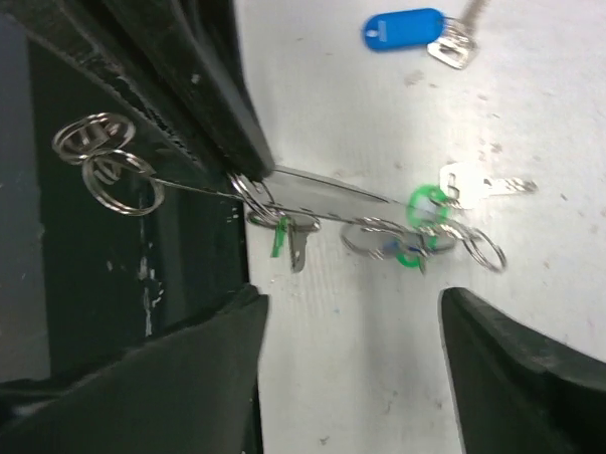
To slide the blue key @ x=412, y=27 away from the centre of the photo, which side of it should I push, left or right?
Left
After mirroring the image left-to-right, on which side of the gripper, left or right, would the silver key @ x=468, y=186 sit?
Left
